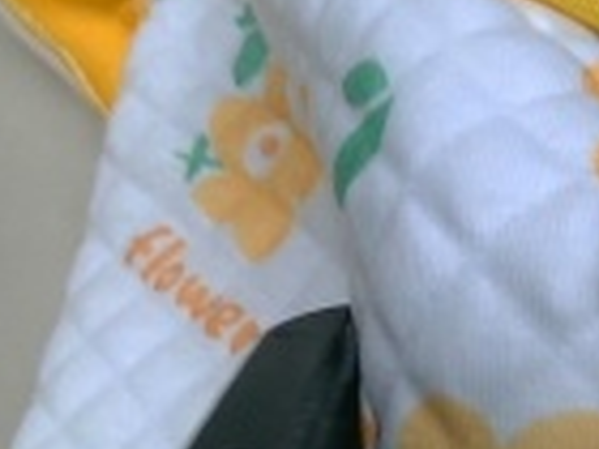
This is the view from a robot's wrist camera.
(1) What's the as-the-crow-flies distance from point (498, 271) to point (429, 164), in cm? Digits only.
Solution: 1.3
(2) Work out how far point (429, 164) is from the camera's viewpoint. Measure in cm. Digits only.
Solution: 8.1
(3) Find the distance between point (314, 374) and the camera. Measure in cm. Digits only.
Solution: 8.4
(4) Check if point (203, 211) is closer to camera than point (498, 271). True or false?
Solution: False
